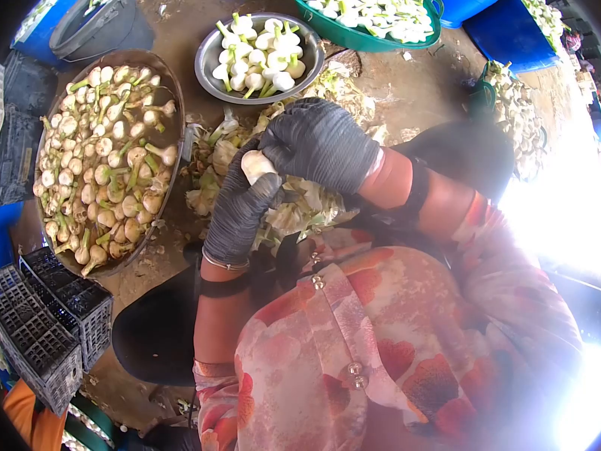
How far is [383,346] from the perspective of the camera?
153mm

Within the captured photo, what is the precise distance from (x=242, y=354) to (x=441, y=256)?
24.9cm

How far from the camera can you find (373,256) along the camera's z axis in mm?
221

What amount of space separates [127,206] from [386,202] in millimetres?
570

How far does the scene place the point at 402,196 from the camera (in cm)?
22.6

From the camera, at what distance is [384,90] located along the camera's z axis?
25.19 inches

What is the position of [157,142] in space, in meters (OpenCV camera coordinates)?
(-0.344, -0.201, 0.454)

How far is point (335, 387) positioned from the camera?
138mm

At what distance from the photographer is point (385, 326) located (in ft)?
0.54

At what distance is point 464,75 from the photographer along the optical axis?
66.3cm

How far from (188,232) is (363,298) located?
1.978 ft

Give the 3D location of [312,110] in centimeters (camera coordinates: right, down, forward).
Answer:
(1.1, -11.5, 21.1)

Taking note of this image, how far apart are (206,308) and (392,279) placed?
0.759ft

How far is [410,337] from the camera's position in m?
0.15

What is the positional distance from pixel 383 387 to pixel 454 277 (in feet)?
0.49

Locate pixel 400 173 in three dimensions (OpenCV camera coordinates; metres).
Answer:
(0.106, -0.056, 0.225)

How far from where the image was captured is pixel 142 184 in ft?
1.49
